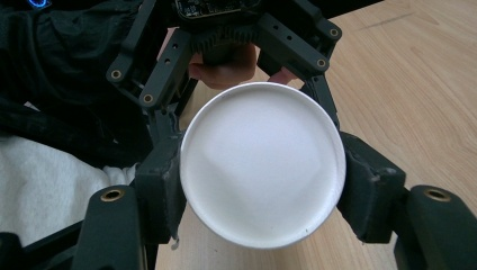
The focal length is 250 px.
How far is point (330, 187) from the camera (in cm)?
7.8
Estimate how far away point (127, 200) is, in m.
0.064
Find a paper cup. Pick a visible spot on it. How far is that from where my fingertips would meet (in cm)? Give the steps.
Where the fingertips would meet: pixel (257, 149), depth ≈ 11.2 cm
Paper cup: pixel (263, 167), depth ≈ 8.0 cm
Forward = object depth - fingertip depth = 8.0 - 11.2 = -3.2 cm
Right of the fingertips ≈ 0.0 cm
Down from the fingertips ≈ 0.4 cm
Distance = √(forward² + right² + down²) = √((-3.2)² + 0.0² + 0.4²) = 3.2 cm
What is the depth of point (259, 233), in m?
0.077
